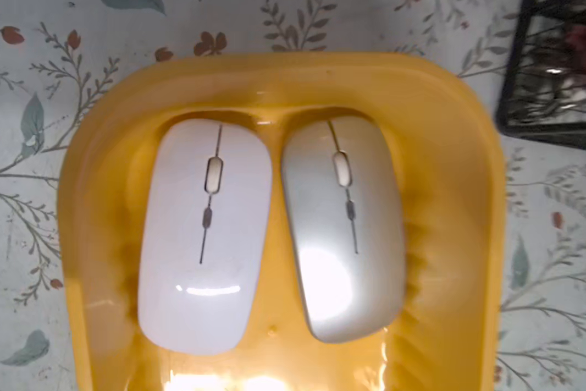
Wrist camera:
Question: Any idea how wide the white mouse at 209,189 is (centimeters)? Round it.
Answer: Around 5 centimeters, I'd say.

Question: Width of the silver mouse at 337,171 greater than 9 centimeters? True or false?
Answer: False.

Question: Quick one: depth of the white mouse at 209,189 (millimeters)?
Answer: 149 millimeters from the camera.

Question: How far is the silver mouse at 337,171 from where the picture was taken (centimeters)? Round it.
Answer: Close to 16 centimeters.

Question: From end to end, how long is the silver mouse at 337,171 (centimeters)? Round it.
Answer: Best guess, 10 centimeters.

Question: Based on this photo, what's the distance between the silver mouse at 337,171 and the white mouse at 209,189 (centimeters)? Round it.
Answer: 6 centimeters or so.

